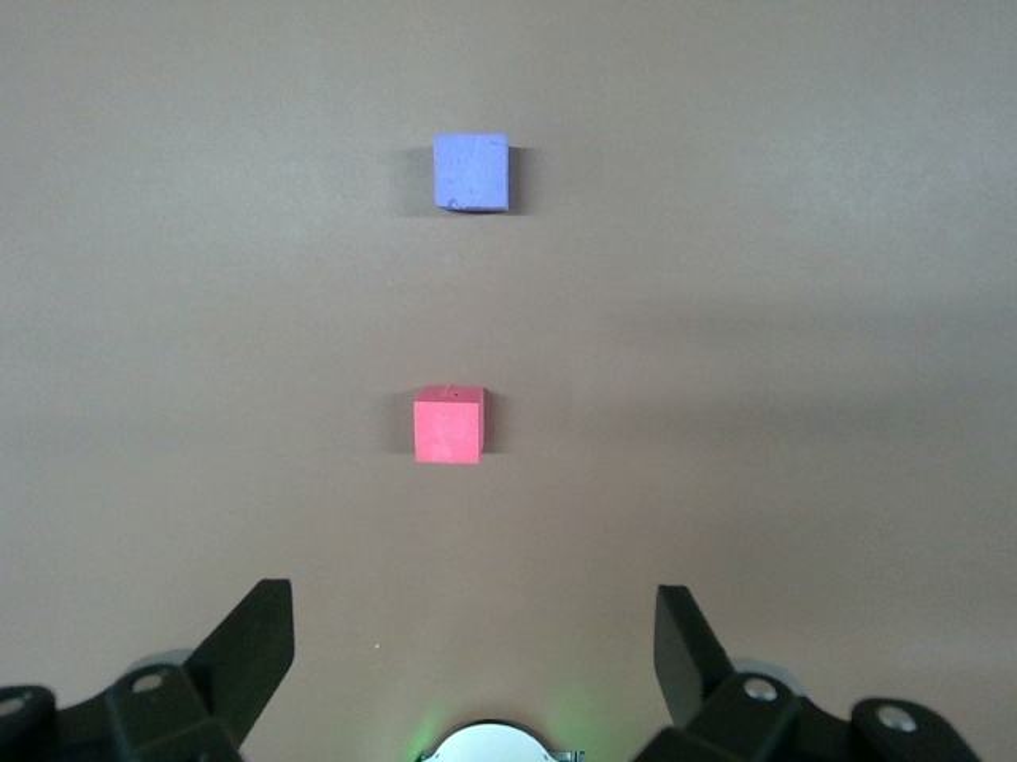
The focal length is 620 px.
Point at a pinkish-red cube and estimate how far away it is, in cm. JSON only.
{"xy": [448, 426], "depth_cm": 56.9}
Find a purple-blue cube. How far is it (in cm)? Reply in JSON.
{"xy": [472, 173], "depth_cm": 51.9}
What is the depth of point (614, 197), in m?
0.576
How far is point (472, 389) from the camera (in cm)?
60.9
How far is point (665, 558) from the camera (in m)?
0.657
